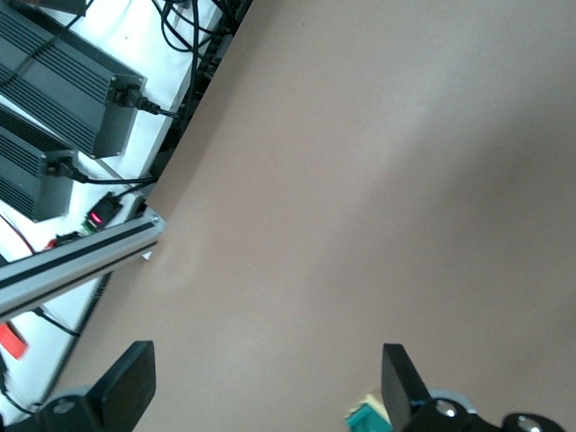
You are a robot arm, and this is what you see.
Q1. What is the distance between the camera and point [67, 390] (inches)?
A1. 30.0 in

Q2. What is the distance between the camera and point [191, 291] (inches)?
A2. 22.5 in

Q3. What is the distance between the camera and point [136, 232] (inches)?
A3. 20.9 in

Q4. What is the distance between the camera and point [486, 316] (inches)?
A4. 16.4 in

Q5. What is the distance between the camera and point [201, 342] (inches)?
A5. 23.2 in

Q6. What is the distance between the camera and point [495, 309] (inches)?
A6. 16.2 in

